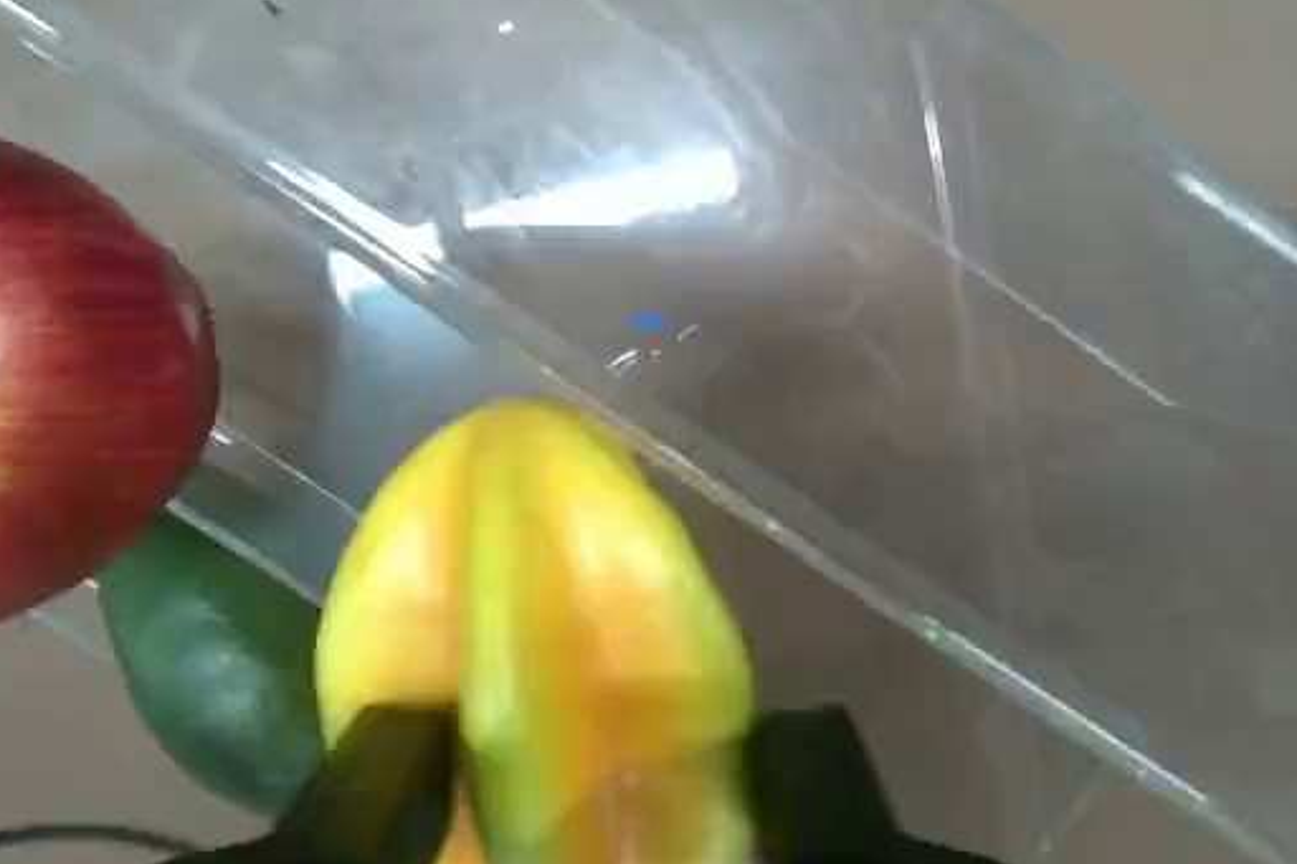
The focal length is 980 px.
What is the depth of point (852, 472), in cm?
29.5
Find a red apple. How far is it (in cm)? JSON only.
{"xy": [34, 350], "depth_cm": 13.8}
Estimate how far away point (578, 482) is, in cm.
14.7
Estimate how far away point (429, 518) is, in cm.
14.7
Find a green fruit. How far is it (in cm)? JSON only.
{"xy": [214, 639], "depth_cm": 22.0}
